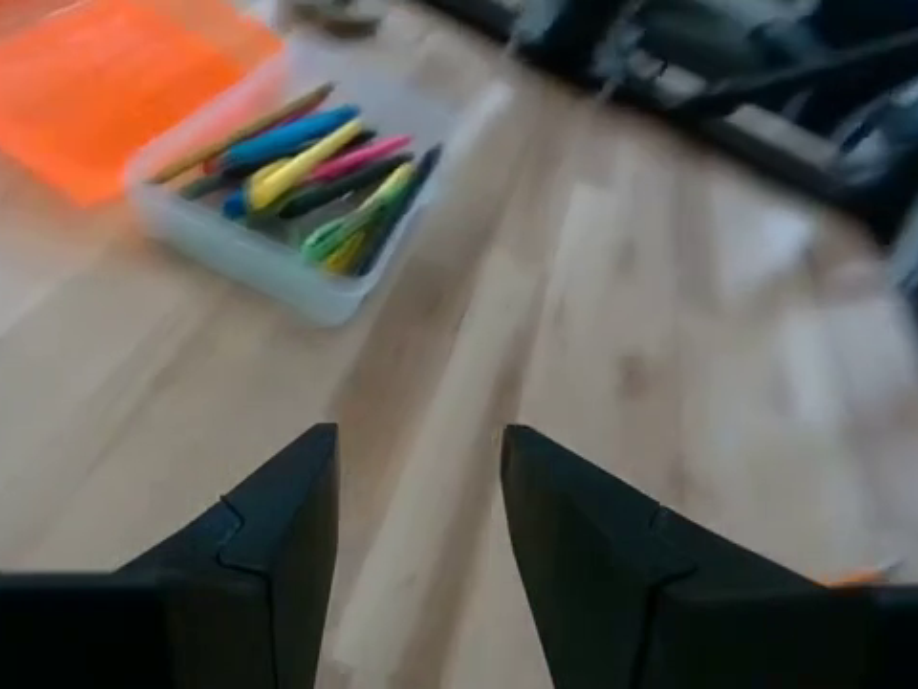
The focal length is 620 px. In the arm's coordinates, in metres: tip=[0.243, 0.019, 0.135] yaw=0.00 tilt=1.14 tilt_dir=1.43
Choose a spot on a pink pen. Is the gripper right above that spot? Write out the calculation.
Pink pen: pixel (379, 150)
Spot straight below the gripper: below the picture
Gap right in the picture ≈ 0.025 m
Gap up in the picture ≈ 0.316 m
Picture right, in the arm's axes = (cos(yaw), sin(yaw)) = (cos(0.00), sin(0.00)) = (1.000, 0.000)
Picture up, in the arm's axes = (-sin(yaw), cos(yaw)) = (0.000, 1.000)
Move = gap right × picture right + gap up × picture up = 0.025 × (1.000, 0.000) + 0.316 × (0.000, 1.000) = (0.025, 0.316) m
Goal = tip + move = (0.243, 0.019) + (0.025, 0.316) = (0.268, 0.335) m
Distance to move = √(0.025² + 0.316²) = 0.317 m
Lined up (within 0.02 m)? 0.317 ≥ 0.02, so no
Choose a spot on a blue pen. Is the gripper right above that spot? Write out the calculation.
Blue pen: pixel (274, 144)
Spot straight below the gripper: below the picture
Gap right in the picture ≈ -0.041 m
Gap up in the picture ≈ 0.285 m
Picture right, in the arm's axes = (cos(yaw), sin(yaw)) = (cos(0.00), sin(0.00)) = (1.000, 0.000)
Picture up, in the arm's axes = (-sin(yaw), cos(yaw)) = (0.000, 1.000)
Move = gap right × picture right + gap up × picture up = -0.041 × (1.000, 0.000) + 0.285 × (0.000, 1.000) = (-0.041, 0.285) m
Goal = tip + move = (0.243, 0.019) + (-0.041, 0.285) = (0.202, 0.304) m
Distance to move = √((-0.041)² + 0.285²) = 0.288 m
Lined up (within 0.02 m)? 0.288 ≥ 0.02, so no
